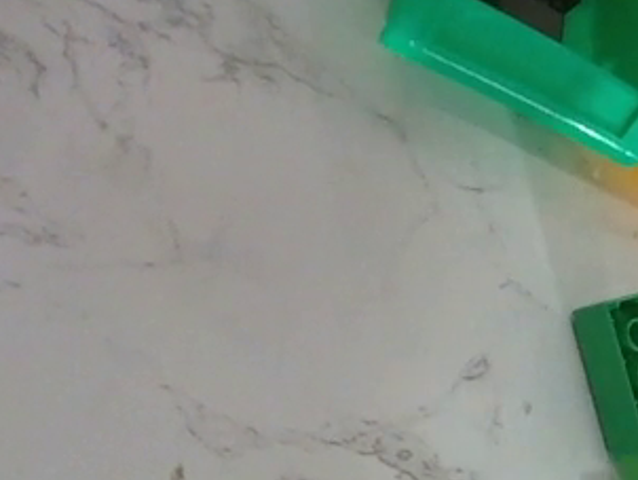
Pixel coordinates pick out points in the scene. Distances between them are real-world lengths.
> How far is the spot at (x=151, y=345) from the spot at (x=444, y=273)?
11.3 cm
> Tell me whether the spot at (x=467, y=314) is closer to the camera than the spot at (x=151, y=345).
nope
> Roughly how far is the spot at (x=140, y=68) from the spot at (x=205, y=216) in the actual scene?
5.3 cm
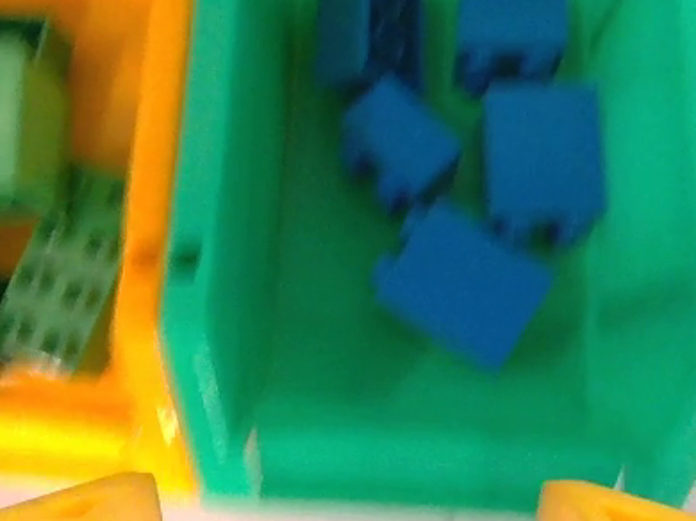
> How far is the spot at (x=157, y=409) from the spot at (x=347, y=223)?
9.1 cm
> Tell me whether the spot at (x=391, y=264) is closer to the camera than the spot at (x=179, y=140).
nope
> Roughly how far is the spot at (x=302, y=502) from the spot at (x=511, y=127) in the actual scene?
11.5 cm
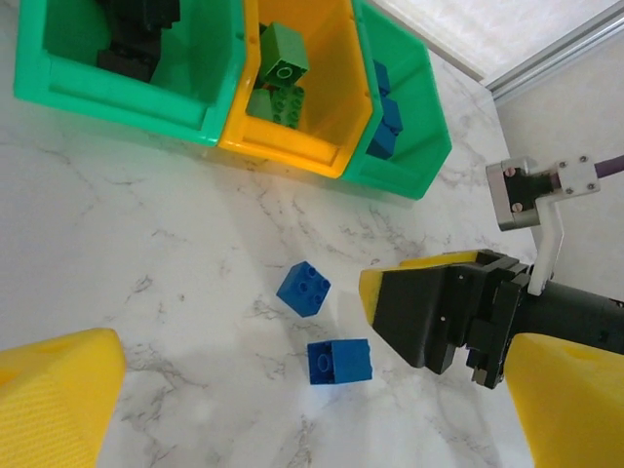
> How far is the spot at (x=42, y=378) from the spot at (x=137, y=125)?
21.3 cm
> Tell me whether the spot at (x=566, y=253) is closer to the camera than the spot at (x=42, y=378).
nope
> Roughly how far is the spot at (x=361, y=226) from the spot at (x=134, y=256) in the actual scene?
22.3 cm
